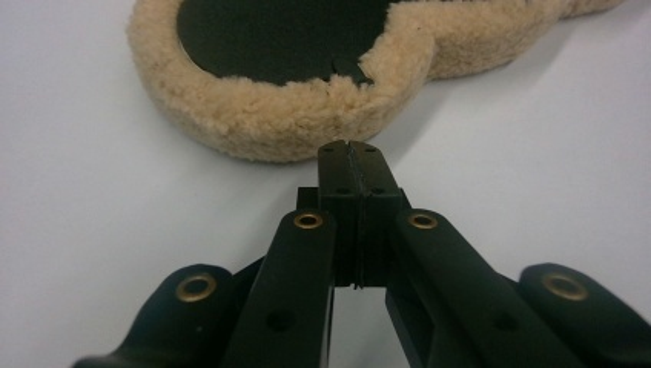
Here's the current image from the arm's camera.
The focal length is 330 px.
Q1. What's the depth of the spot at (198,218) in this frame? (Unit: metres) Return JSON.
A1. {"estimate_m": 0.127}

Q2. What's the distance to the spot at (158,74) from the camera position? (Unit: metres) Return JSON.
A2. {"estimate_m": 0.120}

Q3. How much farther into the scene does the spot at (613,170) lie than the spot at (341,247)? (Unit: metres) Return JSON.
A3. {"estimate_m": 0.056}

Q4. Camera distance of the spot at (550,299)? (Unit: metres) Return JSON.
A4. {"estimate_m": 0.057}

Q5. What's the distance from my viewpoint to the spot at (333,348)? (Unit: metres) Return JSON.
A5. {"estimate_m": 0.106}

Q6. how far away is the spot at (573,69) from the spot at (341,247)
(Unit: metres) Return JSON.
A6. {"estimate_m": 0.163}

